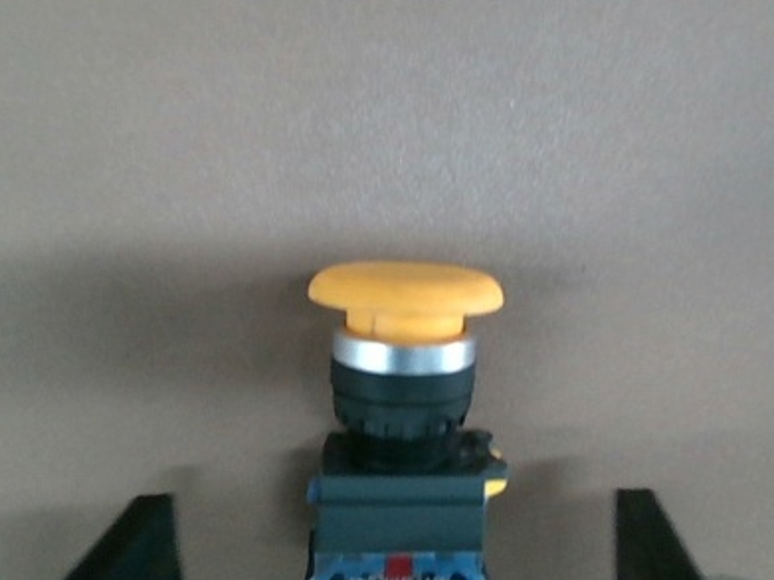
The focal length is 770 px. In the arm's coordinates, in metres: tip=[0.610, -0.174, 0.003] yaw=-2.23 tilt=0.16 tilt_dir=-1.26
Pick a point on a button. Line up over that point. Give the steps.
Button: pixel (400, 444)
Where the gripper would land: (395, 507)
Offset right in the image ≈ 0.001 m
Offset up in the image ≈ 0.017 m
Image right, in the arm's axes = (cos(yaw), sin(yaw)) = (cos(-2.23), sin(-2.23)) = (-0.612, -0.790)
Image up, in the arm's axes = (-sin(yaw), cos(yaw)) = (0.790, -0.612)
Move = offset right · image right + offset up · image up = 0.001 · (-0.612, -0.790) + 0.017 · (0.790, -0.612) = (0.013, -0.011) m
Target = tip + move = (0.610, -0.174) + (0.013, -0.011) = (0.623, -0.185) m
Distance to move = √(0.013² + (-0.011)²) = 0.017 m
Lined up already (within 0.02 m)? 0.017 < 0.02, so yes
